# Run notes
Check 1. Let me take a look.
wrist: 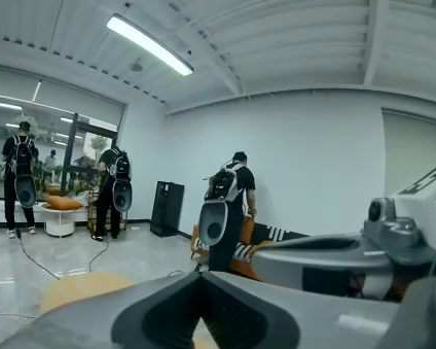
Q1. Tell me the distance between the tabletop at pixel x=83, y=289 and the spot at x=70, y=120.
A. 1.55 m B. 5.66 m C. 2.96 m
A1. C.

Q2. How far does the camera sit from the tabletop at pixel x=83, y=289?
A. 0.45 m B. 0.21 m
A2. A.

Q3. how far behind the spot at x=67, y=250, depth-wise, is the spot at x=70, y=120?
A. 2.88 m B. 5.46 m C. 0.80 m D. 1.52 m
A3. C.

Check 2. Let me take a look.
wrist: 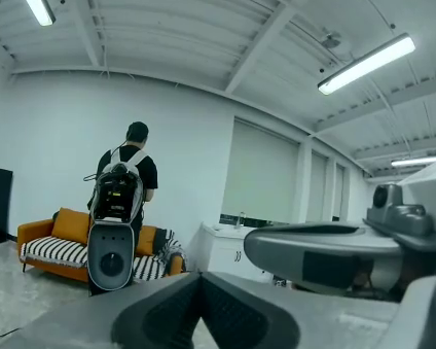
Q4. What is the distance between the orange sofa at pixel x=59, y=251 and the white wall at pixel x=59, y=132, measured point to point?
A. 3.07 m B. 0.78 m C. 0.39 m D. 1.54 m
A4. D.

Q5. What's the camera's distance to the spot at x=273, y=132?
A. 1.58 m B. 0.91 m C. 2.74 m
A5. C.

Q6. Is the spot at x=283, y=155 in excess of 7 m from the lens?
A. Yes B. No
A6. B.

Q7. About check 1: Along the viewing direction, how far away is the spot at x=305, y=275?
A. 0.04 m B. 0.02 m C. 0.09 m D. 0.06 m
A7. C.

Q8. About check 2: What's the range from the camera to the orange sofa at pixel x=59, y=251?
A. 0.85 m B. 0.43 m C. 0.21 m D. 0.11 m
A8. A.

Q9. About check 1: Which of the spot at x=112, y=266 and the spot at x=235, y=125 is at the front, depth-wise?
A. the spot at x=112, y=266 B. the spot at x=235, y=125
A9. A.

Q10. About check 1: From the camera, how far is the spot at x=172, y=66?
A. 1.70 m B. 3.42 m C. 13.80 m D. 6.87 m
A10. A.

